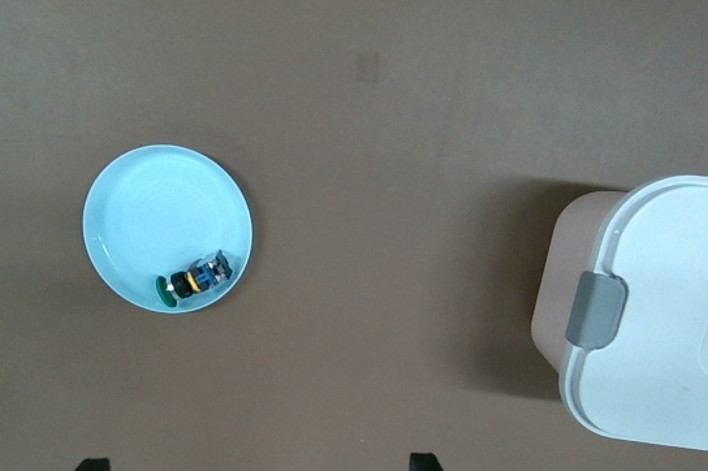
How far left or right, up or down, and forward or back must the fingertips move to reach the light blue plate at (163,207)?
[A] left 0.137 m, down 0.102 m, forward 0.406 m [B] left 0.137 m, up 0.102 m, forward 0.406 m [C] right 0.137 m, up 0.102 m, forward 0.406 m [D] right 0.137 m, down 0.102 m, forward 0.406 m

[B] left 0.137 m, up 0.102 m, forward 0.406 m

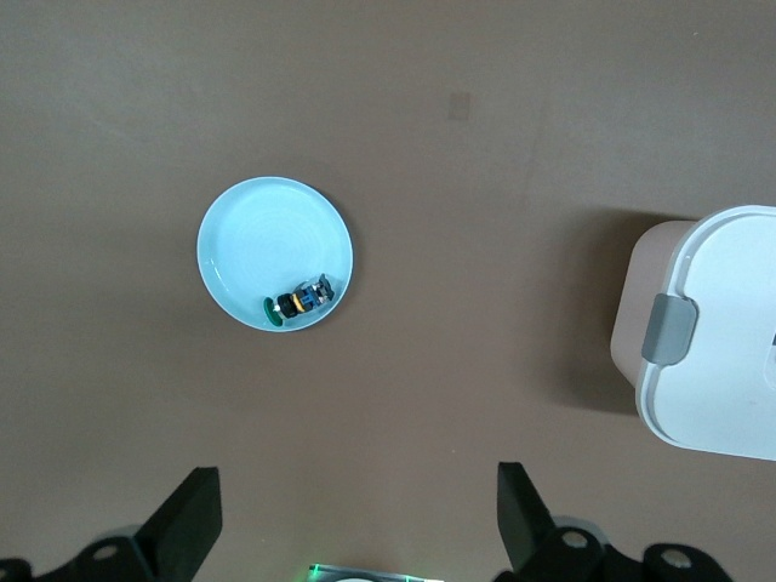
How far left or right, up or down, and forward or back must the fingertips move to reach the light blue plate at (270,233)?
[A] right 0.136 m, up 0.102 m, forward 0.413 m [B] left 0.136 m, up 0.102 m, forward 0.413 m [C] left 0.136 m, down 0.102 m, forward 0.413 m [D] right 0.136 m, down 0.102 m, forward 0.413 m

[B] left 0.136 m, up 0.102 m, forward 0.413 m

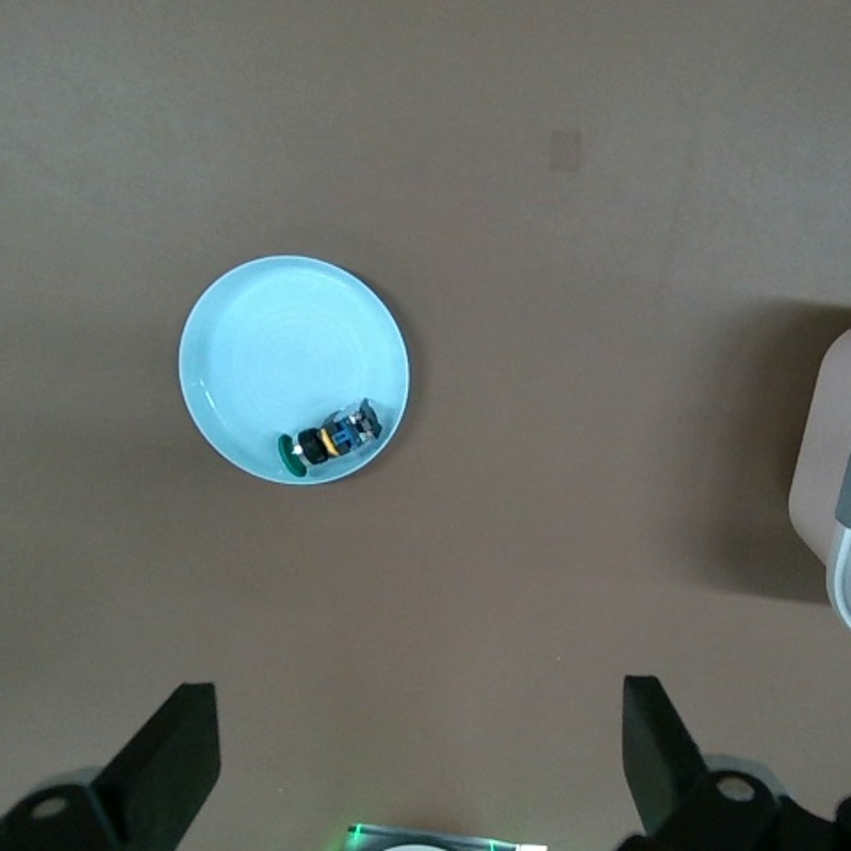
How far left or right, up or down, and forward or back must the fingertips move to reach the light blue plate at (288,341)?
[A] left 0.138 m, down 0.102 m, forward 0.408 m [B] left 0.138 m, up 0.102 m, forward 0.408 m [C] right 0.138 m, down 0.102 m, forward 0.408 m [D] right 0.138 m, up 0.102 m, forward 0.408 m

[B] left 0.138 m, up 0.102 m, forward 0.408 m

